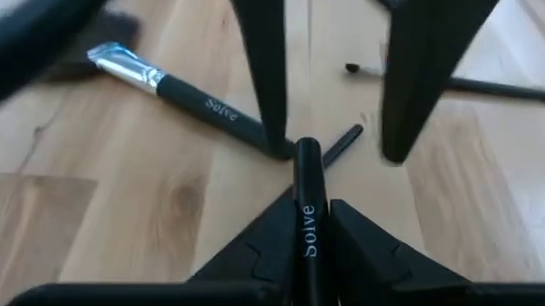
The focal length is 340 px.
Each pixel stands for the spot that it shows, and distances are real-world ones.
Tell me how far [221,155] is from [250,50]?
0.231 ft

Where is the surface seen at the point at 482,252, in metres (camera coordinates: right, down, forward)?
(0.083, 0.039, 0.129)

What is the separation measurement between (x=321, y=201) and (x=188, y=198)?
0.058m

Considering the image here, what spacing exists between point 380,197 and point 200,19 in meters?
0.155

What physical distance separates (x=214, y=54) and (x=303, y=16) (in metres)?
0.072

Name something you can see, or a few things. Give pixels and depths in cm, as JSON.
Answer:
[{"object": "silver ferrule", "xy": [135, 69], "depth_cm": 16.9}, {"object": "black makeup brush", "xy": [307, 188], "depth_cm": 10.6}]

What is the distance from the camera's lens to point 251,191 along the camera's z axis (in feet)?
0.459

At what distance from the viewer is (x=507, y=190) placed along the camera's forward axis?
0.148 metres

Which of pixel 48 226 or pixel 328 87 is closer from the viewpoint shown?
pixel 48 226

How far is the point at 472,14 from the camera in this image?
86 mm

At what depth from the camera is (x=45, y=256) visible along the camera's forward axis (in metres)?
0.118

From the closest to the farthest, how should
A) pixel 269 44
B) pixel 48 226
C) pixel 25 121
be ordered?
pixel 269 44, pixel 48 226, pixel 25 121

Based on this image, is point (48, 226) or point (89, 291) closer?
point (89, 291)

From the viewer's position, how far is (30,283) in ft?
0.370

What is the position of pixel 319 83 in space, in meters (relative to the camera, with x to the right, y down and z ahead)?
(0.026, -0.038, 0.185)

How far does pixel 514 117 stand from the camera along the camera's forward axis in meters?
0.179

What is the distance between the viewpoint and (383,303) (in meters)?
0.061

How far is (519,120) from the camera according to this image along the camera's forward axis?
17.8 centimetres
